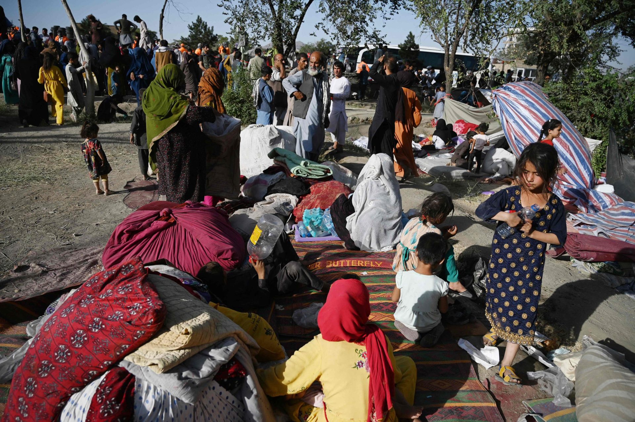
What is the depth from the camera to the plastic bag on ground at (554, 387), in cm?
255.5
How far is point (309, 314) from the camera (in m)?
2.918
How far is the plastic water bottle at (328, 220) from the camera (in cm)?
449.2
